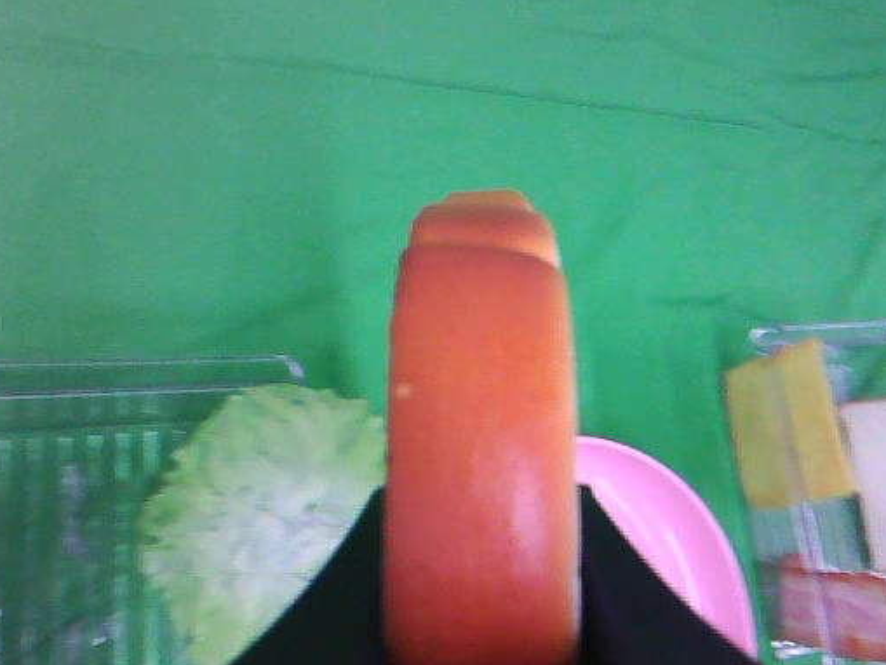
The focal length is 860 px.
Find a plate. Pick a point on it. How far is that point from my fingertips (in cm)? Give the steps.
Where the fingertips would meet: pixel (475, 546), depth ≈ 12.1 cm
Plate: pixel (646, 498), depth ≈ 45.6 cm
Forward = object depth - fingertip depth = 45.6 - 12.1 = 33.5 cm
Right of the fingertips ≈ 9.1 cm
Down from the fingertips ≈ 6.3 cm
Total distance = √(forward² + right² + down²) = √(33.5² + 9.1² + 6.3²) = 35.3 cm
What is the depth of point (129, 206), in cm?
38.7
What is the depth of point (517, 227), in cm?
9.8
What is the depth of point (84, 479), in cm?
34.7
